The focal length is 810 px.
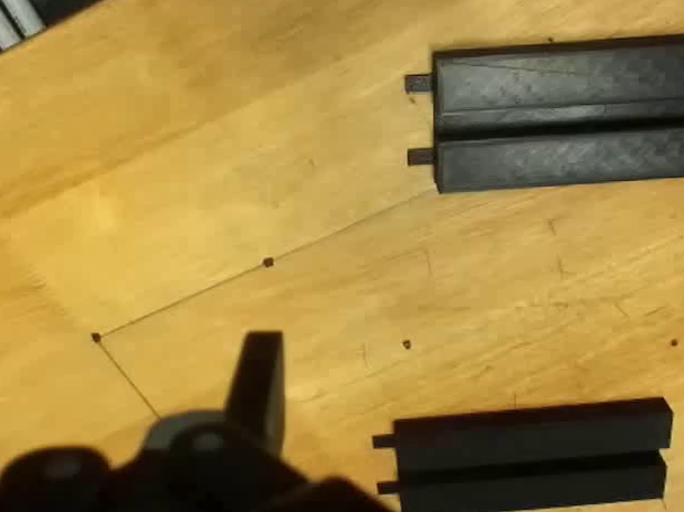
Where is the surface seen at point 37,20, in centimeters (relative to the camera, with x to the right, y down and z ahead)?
(-45.6, -35.4, 121.6)

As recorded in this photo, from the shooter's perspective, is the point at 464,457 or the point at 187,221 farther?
the point at 464,457

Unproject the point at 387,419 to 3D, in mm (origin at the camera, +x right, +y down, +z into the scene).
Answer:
(26, 93, 458)

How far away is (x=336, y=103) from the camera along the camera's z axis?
373 mm

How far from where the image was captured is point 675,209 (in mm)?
396

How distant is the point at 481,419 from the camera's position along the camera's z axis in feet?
1.491

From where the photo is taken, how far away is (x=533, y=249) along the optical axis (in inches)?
16.03

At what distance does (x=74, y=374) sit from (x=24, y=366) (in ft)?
0.087

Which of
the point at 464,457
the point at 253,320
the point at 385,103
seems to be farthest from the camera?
the point at 464,457

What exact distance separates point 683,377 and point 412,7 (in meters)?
0.252

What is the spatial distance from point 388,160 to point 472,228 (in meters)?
0.056

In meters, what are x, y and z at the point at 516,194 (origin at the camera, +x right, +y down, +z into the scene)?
(0.085, -0.030, 0.393)

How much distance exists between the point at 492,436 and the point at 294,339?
0.412 feet

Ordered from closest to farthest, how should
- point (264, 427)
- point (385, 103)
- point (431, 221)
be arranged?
point (264, 427) → point (385, 103) → point (431, 221)

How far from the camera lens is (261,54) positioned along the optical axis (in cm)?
36.2

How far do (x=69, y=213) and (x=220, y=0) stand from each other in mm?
130

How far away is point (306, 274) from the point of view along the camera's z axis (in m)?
0.414

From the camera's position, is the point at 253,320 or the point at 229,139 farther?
the point at 253,320

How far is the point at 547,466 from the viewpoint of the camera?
471 millimetres

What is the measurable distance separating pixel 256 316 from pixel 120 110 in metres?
0.125

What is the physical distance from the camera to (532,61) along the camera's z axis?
0.359m

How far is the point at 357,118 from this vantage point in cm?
37.6

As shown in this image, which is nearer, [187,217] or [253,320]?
[187,217]
